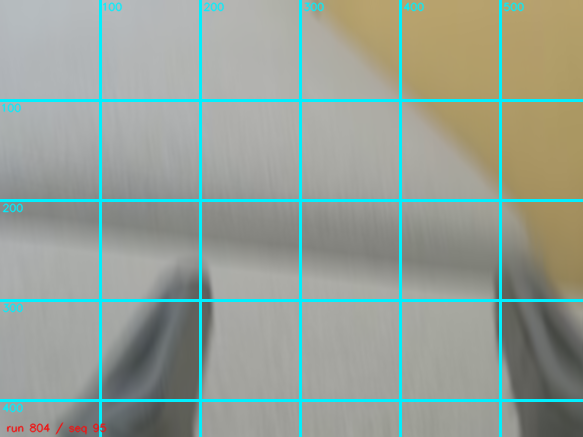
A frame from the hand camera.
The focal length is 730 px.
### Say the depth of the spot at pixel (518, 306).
9.3 cm

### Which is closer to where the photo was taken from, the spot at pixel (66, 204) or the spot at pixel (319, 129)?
the spot at pixel (66, 204)

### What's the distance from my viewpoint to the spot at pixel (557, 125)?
77.8 cm

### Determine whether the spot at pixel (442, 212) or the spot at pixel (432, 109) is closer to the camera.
the spot at pixel (442, 212)

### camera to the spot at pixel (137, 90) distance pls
66.0 cm

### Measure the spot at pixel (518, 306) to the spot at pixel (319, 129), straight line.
62.1 cm

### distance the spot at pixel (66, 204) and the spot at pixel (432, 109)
63.4 cm

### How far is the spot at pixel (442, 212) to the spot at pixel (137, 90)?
29.7 cm

